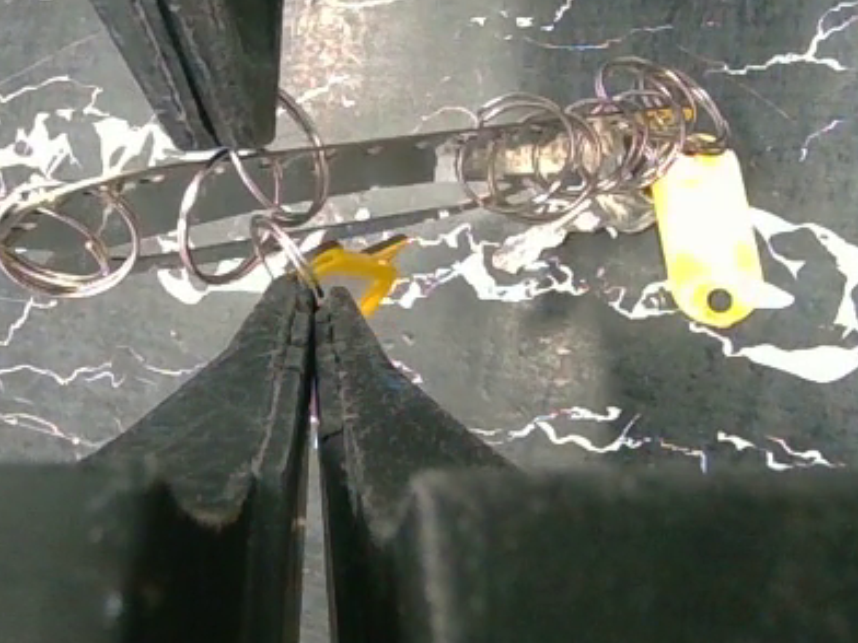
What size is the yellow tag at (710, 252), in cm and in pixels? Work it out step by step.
Physical size ≈ 4.4 cm
Edges: (691, 156), (725, 326)
Size in pixels = √((725 - 691)² + (326 - 156)²) = 173 px
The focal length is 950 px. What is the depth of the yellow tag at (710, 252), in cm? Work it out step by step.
Distance from the camera = focal length · physical size / size in pixels = 950 · 4.4 / 173 = 24.2 cm
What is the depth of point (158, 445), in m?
0.082
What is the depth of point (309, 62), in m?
0.299
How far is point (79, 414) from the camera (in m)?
0.320
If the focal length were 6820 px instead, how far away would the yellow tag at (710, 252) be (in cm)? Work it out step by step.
Distance from the camera = focal length · physical size / size in pixels = 6820 · 4.4 / 173 = 173.5 cm
